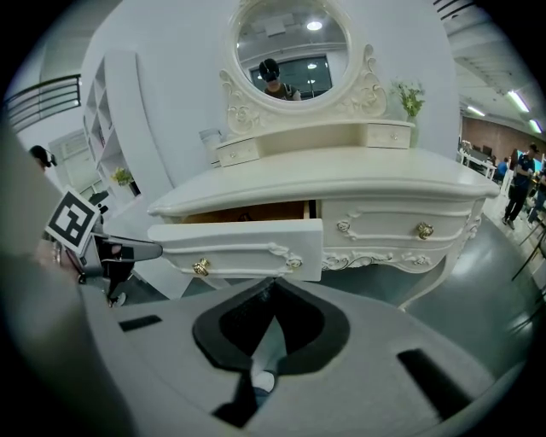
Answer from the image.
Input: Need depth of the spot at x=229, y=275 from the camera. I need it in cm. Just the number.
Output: 20.4
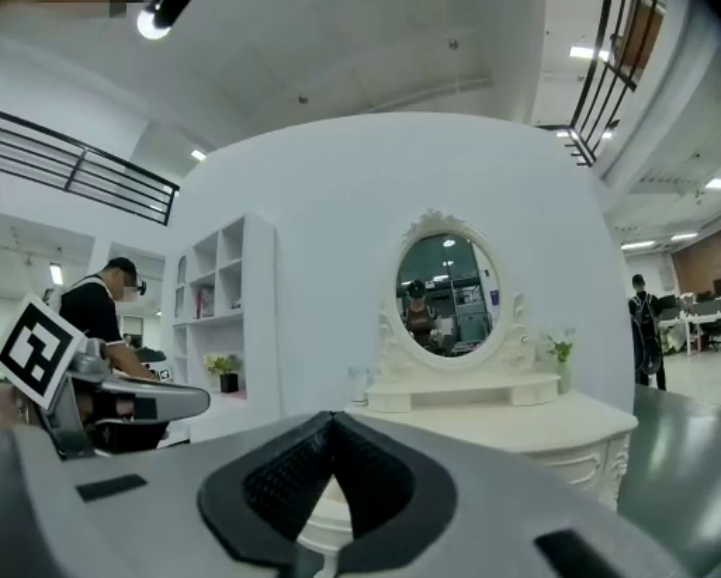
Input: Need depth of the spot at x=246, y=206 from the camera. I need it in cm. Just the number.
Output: 160.1
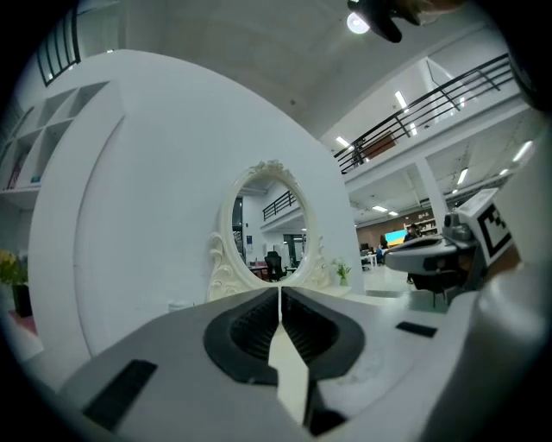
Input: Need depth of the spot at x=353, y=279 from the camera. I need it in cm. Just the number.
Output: 89.6
